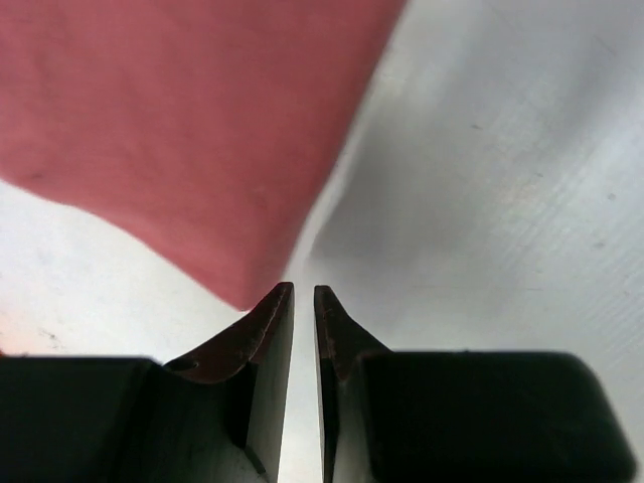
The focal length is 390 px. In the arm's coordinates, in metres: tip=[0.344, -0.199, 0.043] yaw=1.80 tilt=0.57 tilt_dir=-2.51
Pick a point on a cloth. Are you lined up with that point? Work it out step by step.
Cloth: pixel (188, 121)
Spot straight below the gripper: (317, 270)
Error right in the picture: about -0.047 m
Error up in the picture: about 0.061 m
Picture right, in the arm's axes = (cos(yaw), sin(yaw)) = (cos(1.80), sin(1.80)) = (-0.227, 0.974)
Picture up, in the arm's axes = (-sin(yaw), cos(yaw)) = (-0.974, -0.227)
Move = error right * picture right + error up * picture up = -0.047 * (-0.227, 0.974) + 0.061 * (-0.974, -0.227) = (-0.049, -0.060) m
Target = tip + move = (0.344, -0.199) + (-0.049, -0.060) = (0.295, -0.259) m
Distance to move = sqrt((-0.049)^2 + (-0.060)^2) = 0.077 m
Lined up (within 0.02 m)? 0.077 >= 0.02, so no
